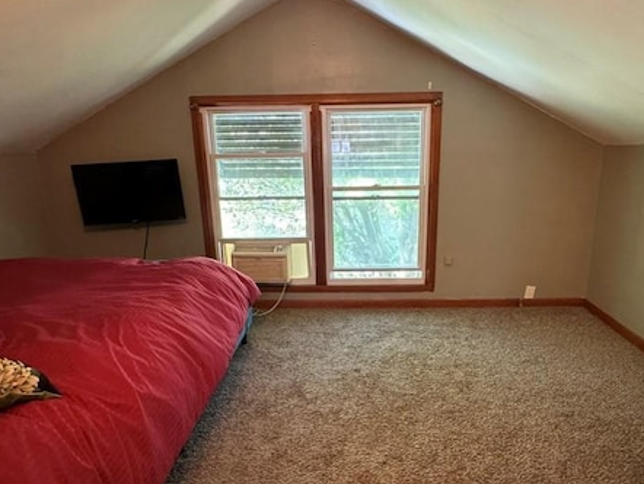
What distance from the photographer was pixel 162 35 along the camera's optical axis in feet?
9.32

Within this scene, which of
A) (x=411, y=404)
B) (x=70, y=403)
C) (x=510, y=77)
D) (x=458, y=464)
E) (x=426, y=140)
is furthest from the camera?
(x=426, y=140)

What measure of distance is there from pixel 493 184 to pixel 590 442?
206cm

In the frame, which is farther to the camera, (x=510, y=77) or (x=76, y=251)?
(x=76, y=251)

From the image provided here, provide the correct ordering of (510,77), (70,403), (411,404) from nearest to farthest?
(70,403) < (411,404) < (510,77)

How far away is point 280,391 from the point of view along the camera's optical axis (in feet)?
8.46

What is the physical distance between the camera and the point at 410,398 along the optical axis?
8.03 feet

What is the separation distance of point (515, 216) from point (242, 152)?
2.19 metres

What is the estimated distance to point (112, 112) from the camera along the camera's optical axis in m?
3.69

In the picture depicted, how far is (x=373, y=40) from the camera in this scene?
345cm

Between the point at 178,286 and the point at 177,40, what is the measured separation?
5.21 ft

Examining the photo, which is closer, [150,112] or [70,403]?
[70,403]

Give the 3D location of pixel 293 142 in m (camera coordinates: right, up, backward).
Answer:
(-0.21, 0.77, -3.72)

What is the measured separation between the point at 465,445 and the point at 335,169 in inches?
90.6

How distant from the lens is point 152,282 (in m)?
2.56

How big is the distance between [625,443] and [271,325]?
2.32 metres

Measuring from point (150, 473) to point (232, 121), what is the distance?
2.80 meters

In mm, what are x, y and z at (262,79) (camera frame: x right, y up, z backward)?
(-430, 1197, -3584)

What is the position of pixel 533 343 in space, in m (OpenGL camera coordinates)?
(1.42, -0.68, -3.06)

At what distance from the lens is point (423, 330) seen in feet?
11.0

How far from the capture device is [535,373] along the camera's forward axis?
105 inches

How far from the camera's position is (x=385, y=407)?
2373 mm

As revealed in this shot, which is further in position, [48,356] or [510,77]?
[510,77]
